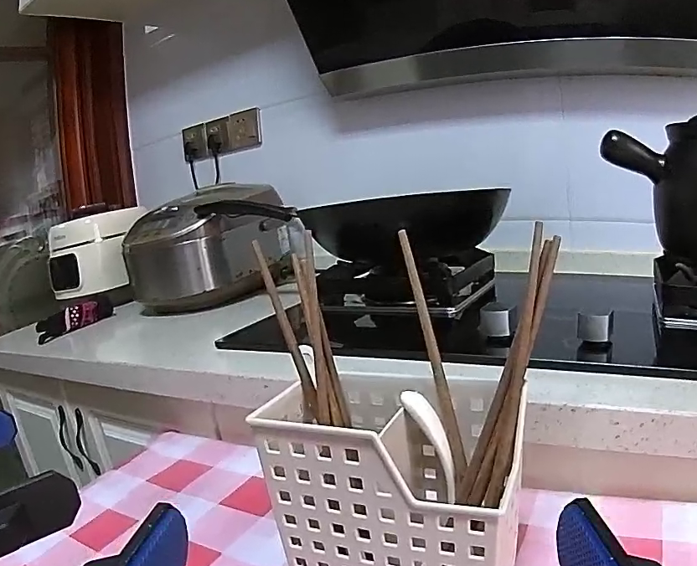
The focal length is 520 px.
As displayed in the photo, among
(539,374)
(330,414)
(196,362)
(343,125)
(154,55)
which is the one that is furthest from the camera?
(154,55)

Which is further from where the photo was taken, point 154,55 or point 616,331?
point 154,55

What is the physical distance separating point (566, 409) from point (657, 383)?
94mm

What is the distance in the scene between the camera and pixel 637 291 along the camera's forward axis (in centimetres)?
67.5

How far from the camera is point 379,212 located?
63.0 centimetres

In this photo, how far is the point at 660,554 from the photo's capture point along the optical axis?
29.1 cm

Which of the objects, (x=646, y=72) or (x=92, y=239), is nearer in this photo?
(x=646, y=72)

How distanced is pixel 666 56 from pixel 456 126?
1.397 feet

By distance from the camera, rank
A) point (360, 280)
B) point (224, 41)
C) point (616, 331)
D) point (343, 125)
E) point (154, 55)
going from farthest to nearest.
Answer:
point (154, 55) → point (224, 41) → point (343, 125) → point (360, 280) → point (616, 331)

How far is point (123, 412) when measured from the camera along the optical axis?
0.710 m

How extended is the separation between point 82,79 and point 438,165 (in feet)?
3.650

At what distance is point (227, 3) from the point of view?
1.160 metres

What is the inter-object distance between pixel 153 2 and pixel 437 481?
147.7 centimetres

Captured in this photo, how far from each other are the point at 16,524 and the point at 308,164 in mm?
1079

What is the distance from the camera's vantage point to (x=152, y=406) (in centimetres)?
66.1

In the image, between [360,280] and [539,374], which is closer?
[539,374]

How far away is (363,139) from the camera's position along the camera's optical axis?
3.494 feet

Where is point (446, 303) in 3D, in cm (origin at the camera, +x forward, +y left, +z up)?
(65.5, -12.5, -2.5)

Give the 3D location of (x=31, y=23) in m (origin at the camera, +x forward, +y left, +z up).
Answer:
(1.199, 0.941, 0.825)

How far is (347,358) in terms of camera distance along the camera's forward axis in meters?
0.536

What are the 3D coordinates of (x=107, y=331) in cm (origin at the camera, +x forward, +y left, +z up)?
(87.1, 44.0, -7.5)

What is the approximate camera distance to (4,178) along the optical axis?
1.191 m

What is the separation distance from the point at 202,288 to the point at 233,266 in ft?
0.228
